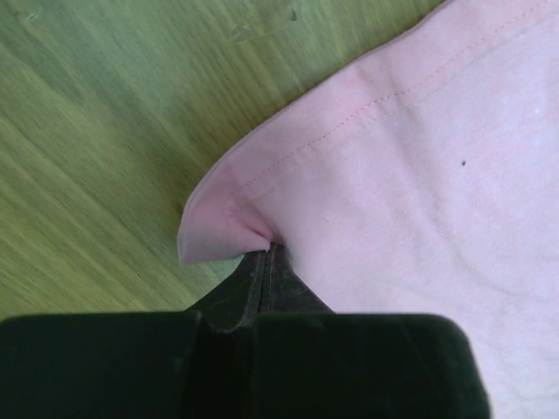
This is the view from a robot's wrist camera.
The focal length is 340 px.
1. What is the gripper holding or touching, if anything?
The gripper is pinching the edge of a piece of pink cloth.
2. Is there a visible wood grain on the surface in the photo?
Yes, the surface shows a wood grain.
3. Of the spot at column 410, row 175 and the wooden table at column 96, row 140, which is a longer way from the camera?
The spot at column 410, row 175.
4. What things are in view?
Pink cloth, wooden surface, black gripper
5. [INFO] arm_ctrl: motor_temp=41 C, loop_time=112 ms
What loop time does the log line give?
The log line gives a loop time of 112 ms.
